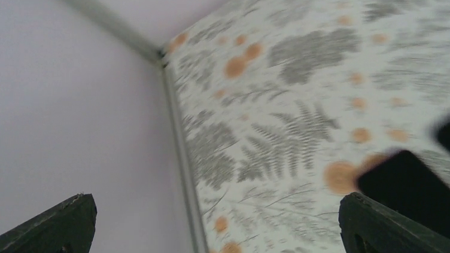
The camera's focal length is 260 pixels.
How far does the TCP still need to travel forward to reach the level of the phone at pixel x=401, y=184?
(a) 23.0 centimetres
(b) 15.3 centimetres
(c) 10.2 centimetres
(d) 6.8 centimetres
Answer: b
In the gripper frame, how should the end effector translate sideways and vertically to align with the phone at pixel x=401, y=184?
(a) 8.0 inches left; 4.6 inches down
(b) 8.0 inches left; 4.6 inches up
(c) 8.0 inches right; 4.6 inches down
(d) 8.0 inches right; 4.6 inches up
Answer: c
